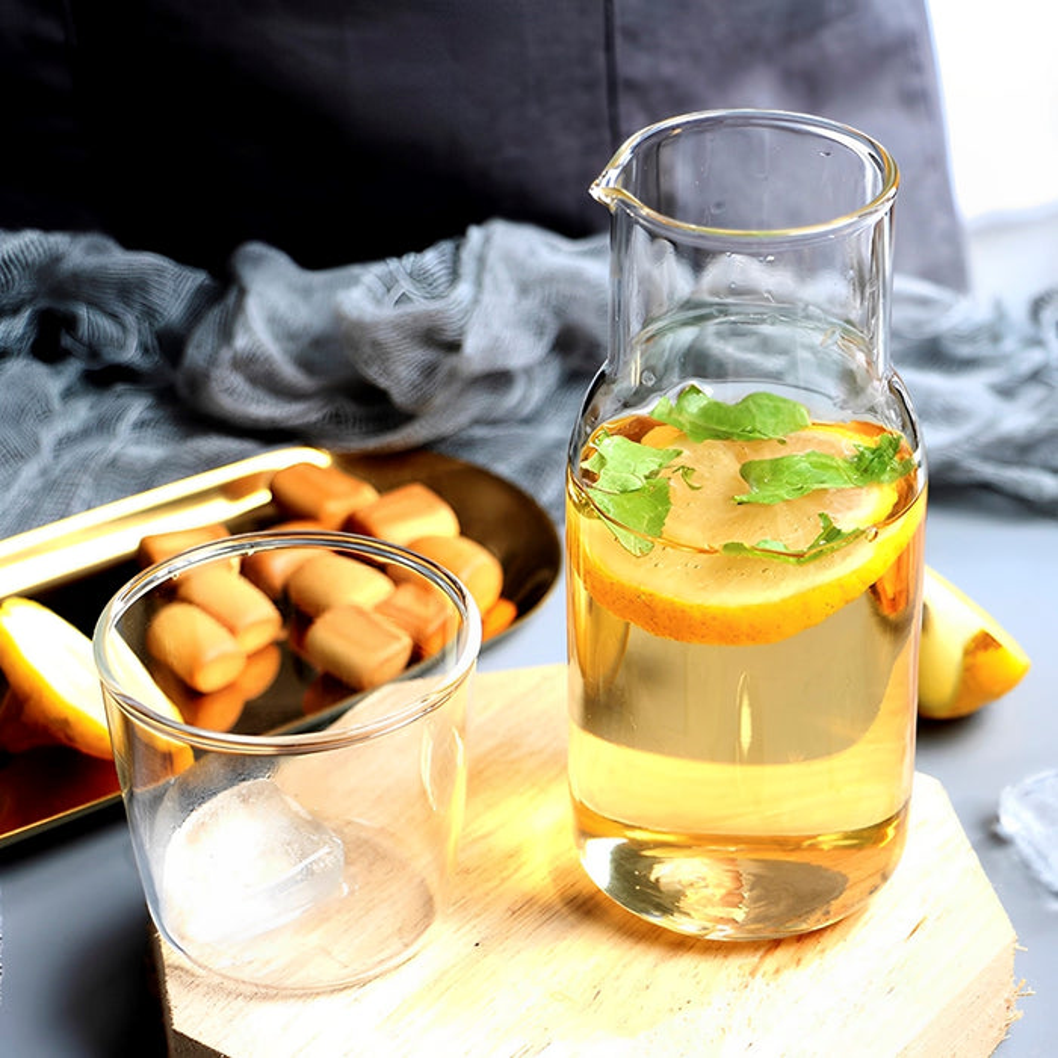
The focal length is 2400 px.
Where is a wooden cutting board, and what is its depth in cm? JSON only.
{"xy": [621, 962], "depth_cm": 53.3}
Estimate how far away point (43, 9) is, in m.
0.804
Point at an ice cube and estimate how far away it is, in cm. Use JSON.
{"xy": [247, 865], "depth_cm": 54.1}
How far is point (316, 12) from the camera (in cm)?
81.2
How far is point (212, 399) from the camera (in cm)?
80.4
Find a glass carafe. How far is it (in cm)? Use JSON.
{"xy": [742, 534], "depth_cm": 49.0}
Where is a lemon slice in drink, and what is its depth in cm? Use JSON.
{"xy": [748, 581], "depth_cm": 49.1}
